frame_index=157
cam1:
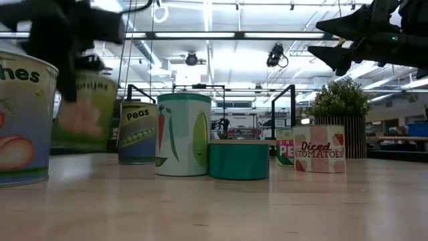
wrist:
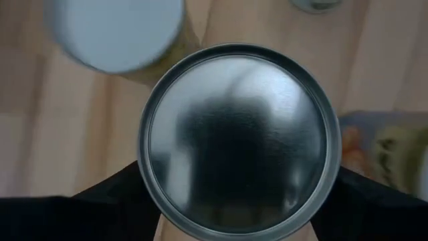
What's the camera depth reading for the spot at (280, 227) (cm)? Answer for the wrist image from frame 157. About 6.6 cm
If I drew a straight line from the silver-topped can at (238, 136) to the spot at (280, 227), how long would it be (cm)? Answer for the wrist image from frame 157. About 3.1 cm
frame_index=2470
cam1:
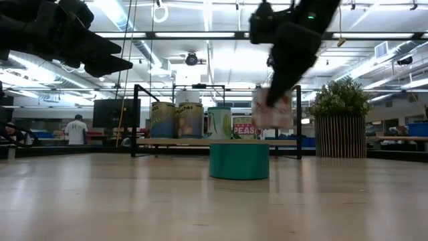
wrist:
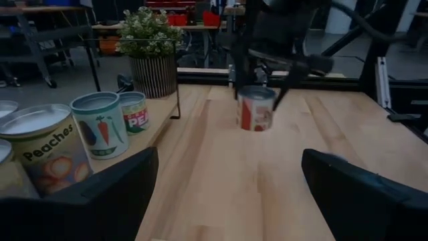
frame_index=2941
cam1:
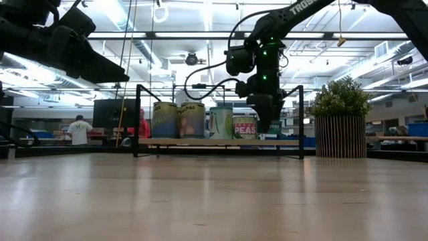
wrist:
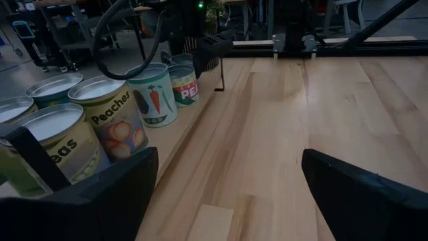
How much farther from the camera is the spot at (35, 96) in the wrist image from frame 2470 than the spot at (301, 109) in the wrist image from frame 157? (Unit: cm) 266.4 cm
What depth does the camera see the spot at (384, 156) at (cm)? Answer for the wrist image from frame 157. About 13.1 cm
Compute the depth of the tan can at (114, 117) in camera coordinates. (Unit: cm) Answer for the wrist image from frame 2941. About 24.4 cm
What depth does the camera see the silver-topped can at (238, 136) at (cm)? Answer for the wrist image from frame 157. About 7.2 cm
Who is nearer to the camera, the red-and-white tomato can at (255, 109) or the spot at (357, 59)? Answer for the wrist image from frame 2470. The red-and-white tomato can at (255, 109)
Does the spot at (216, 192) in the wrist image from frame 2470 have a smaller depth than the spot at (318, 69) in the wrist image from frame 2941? Yep
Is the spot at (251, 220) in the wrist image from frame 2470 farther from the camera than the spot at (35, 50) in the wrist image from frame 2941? Nope
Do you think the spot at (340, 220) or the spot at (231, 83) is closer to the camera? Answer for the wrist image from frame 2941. The spot at (340, 220)
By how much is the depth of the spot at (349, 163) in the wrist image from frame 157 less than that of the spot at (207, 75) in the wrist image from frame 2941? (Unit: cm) 33.6 cm
